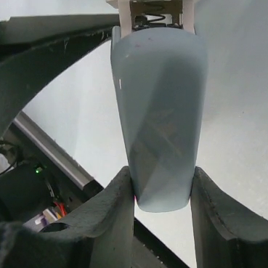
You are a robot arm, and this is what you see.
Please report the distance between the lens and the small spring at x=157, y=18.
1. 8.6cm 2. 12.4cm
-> 1. 8.6cm
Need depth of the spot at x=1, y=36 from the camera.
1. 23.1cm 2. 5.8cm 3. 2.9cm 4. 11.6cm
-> 4. 11.6cm
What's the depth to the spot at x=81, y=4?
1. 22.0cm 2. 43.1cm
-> 1. 22.0cm
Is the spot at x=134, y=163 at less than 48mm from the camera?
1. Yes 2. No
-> 2. No
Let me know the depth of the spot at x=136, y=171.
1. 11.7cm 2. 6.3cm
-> 1. 11.7cm
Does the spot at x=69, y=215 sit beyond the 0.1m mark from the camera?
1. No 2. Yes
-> 1. No
